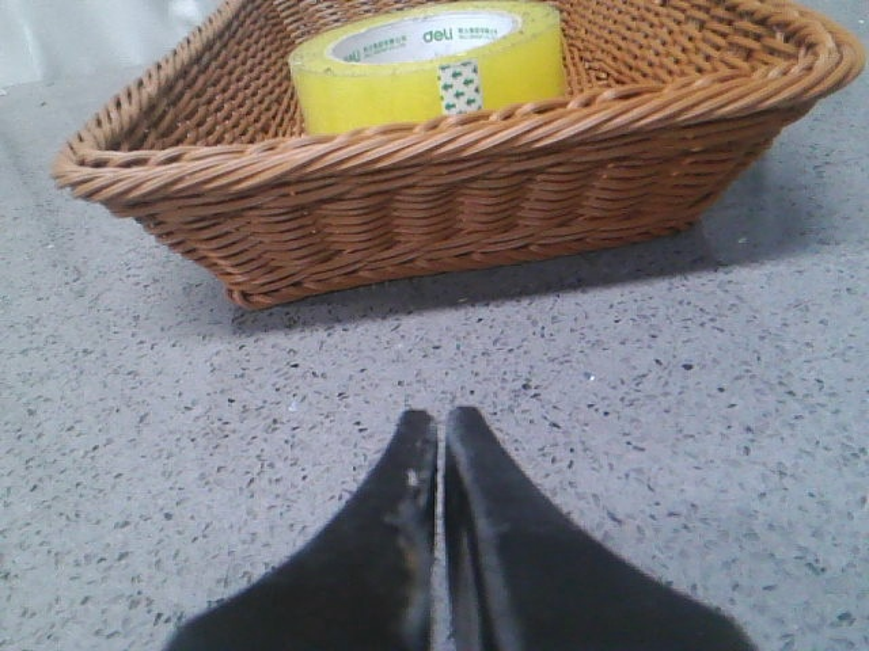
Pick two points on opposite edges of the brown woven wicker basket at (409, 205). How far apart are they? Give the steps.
Real size ≈ 21.7 cm
Edge pixels: (60, 153), (759, 153)
Apparent size = 759 - 60 = 699 px
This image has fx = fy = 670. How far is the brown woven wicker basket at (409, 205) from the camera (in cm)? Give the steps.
Depth = focal length * real size / apparent size = 670 * 21.7 / 699 = 20.8 cm
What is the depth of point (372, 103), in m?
0.240
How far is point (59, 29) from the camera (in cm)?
57.9
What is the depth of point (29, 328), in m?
0.255
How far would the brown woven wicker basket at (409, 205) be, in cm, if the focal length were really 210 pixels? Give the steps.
Depth = focal length * real size / apparent size = 210 * 21.7 / 699 = 6.5 cm
